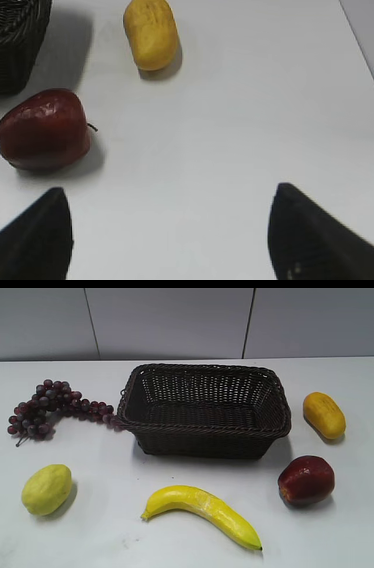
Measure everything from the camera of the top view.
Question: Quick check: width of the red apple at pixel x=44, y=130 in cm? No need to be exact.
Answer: Approx. 8 cm

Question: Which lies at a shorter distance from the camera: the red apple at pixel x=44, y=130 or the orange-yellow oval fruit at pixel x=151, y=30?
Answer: The red apple

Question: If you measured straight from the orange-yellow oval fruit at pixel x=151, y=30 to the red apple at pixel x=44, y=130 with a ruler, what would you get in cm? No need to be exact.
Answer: Approx. 18 cm

